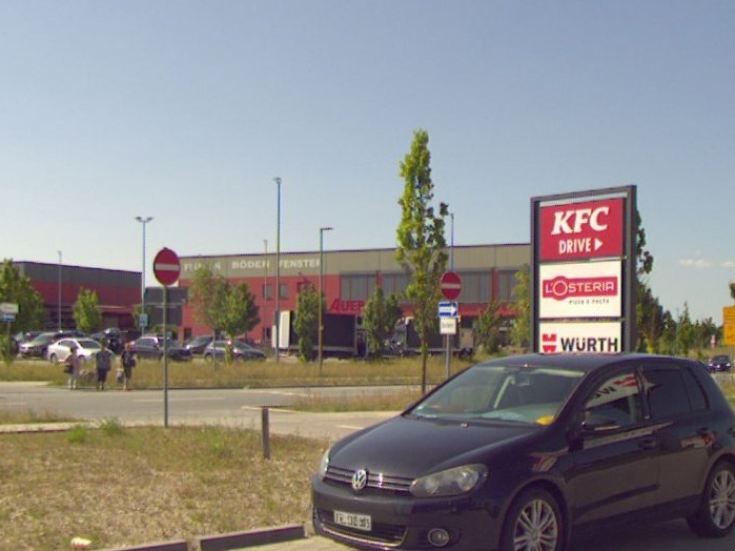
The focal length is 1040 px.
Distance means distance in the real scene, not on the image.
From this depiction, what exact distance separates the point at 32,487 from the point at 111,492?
41.7 inches

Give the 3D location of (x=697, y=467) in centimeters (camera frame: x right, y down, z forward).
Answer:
(260, 146, 824)

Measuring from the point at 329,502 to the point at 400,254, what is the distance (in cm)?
2076

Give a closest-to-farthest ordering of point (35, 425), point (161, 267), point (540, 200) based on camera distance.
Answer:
1. point (161, 267)
2. point (35, 425)
3. point (540, 200)

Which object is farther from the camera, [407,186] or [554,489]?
[407,186]

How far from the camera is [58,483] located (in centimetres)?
1093

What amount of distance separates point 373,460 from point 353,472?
0.17 metres

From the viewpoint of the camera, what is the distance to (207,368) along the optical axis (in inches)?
1883

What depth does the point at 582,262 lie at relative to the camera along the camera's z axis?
20977mm

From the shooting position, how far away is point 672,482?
8.23 metres

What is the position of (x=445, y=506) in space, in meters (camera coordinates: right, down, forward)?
(0.50, 1.43, 6.65)

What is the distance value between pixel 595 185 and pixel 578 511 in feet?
46.6

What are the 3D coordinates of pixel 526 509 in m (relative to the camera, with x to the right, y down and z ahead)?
(1.04, 1.47, 6.78)

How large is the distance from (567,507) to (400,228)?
21146 mm

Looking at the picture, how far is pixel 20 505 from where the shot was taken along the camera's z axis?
980cm

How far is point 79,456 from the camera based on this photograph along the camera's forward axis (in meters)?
12.7

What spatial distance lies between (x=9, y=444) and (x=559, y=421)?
30.4 feet

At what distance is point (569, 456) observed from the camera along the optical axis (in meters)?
7.09

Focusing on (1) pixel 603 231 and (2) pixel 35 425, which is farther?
(1) pixel 603 231

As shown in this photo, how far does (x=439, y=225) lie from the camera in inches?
1092

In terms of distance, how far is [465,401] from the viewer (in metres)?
8.62

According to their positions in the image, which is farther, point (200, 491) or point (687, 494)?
point (200, 491)

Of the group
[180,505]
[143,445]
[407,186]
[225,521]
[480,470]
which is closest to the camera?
[480,470]
